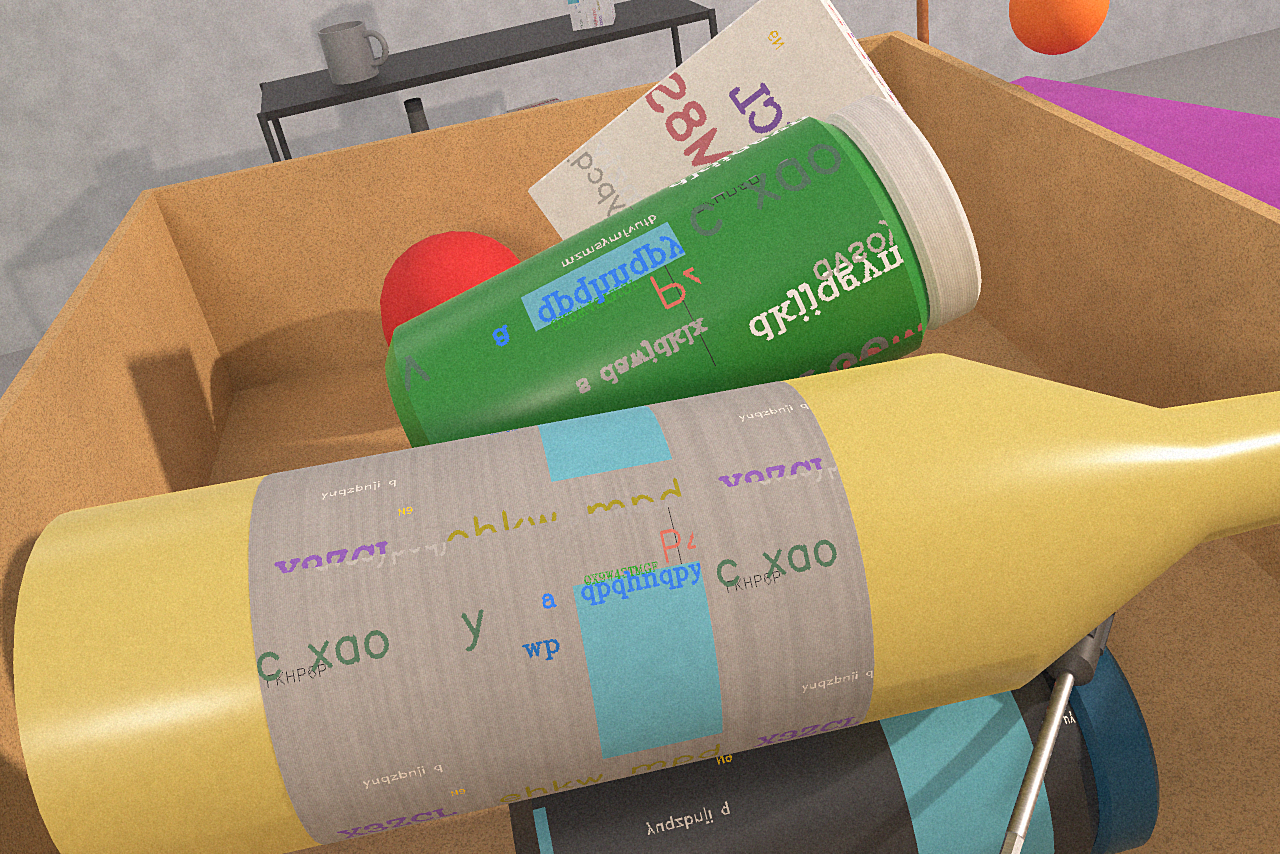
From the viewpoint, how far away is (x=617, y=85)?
273.0 centimetres

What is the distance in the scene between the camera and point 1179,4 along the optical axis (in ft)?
10.068

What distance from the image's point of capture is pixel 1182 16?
309.0 centimetres

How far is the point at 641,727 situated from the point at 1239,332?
0.254 metres

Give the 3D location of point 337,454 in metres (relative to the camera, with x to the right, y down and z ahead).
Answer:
(-0.147, 0.013, 0.524)

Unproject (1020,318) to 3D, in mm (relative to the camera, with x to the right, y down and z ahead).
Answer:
(175, -50, 496)

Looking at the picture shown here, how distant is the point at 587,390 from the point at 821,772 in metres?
0.106

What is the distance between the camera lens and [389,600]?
19.2 cm

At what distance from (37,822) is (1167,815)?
12.34 inches

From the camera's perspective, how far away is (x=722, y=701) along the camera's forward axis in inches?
7.97

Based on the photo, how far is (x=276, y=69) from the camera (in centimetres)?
249.3

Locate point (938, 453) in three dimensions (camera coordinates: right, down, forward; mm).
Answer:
(57, 5, 208)

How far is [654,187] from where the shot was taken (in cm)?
38.1

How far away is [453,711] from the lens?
0.193 meters

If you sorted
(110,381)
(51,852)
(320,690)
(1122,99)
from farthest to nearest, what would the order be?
1. (1122,99)
2. (110,381)
3. (51,852)
4. (320,690)

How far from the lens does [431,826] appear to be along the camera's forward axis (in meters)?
0.326

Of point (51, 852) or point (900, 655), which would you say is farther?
point (51, 852)

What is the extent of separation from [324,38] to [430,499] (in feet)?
5.481

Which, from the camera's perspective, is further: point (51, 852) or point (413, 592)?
point (51, 852)

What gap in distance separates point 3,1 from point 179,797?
2.630m

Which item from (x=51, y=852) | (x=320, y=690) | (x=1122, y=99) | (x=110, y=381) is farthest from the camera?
(x=1122, y=99)

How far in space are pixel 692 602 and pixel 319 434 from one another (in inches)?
15.29
